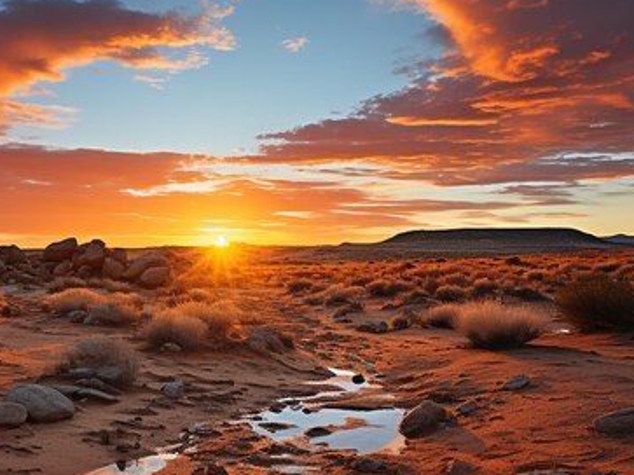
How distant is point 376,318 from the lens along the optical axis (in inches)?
941

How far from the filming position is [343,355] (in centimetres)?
1664

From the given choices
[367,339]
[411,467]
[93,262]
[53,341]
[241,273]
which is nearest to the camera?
[411,467]

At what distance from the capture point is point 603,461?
277 inches

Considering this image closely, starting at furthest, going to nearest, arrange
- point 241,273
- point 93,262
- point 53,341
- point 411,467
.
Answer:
point 241,273, point 93,262, point 53,341, point 411,467

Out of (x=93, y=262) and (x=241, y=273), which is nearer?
(x=93, y=262)

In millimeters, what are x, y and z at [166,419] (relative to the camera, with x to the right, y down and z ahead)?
(-2086, 2538, 9509)

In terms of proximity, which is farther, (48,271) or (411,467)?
(48,271)

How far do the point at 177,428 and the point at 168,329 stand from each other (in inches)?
231

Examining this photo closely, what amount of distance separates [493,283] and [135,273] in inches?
723

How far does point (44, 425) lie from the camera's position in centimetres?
838

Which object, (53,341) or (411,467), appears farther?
(53,341)

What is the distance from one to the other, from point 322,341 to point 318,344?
2.54 ft

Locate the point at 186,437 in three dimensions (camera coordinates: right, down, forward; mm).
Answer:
(-1682, 2567, 8813)

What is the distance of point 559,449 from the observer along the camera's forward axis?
298 inches

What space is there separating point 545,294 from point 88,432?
76.0ft

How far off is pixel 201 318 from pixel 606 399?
946 cm

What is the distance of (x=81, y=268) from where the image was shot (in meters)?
38.3

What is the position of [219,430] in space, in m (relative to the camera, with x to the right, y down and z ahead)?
(-1.32, 2.59, 9.25)

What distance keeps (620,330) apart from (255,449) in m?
10.5

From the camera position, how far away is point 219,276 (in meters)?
41.9

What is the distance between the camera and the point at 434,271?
138 feet

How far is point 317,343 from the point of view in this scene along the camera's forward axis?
18202 millimetres
